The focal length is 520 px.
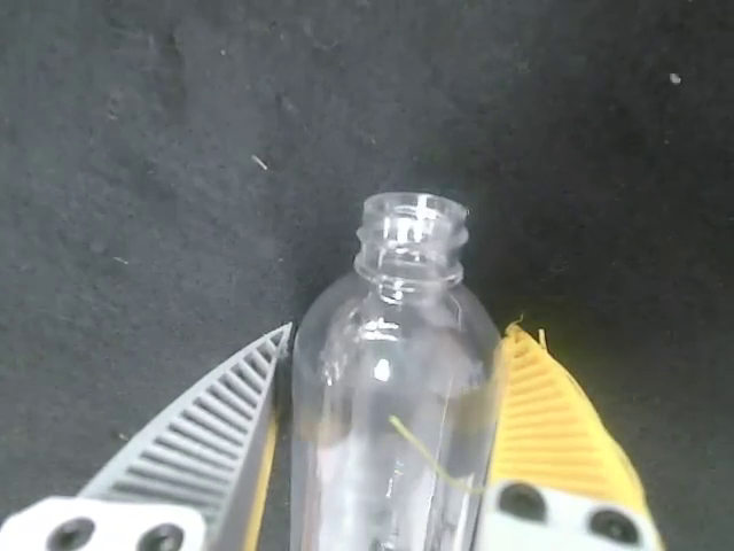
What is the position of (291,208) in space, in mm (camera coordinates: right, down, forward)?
(-13, -13, 115)

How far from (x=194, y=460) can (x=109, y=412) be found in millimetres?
64

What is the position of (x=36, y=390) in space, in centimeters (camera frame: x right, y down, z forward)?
(-8.4, 3.2, 13.9)

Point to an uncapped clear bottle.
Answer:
(396,380)

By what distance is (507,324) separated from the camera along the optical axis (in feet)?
0.397

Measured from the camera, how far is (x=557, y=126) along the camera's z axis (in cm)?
10.5

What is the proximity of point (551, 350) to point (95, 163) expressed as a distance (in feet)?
0.368

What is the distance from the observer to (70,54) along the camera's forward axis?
0.107 metres

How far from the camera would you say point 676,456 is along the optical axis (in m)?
0.132

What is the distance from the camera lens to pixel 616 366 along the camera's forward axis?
12.4cm

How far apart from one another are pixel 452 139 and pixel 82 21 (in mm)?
78

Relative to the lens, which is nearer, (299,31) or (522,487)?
(522,487)

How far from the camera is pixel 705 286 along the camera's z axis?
11.5cm

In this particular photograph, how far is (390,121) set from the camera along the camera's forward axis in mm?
107

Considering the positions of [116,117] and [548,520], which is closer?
[548,520]

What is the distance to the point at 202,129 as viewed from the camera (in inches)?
4.35

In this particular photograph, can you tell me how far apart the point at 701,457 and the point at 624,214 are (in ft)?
0.230
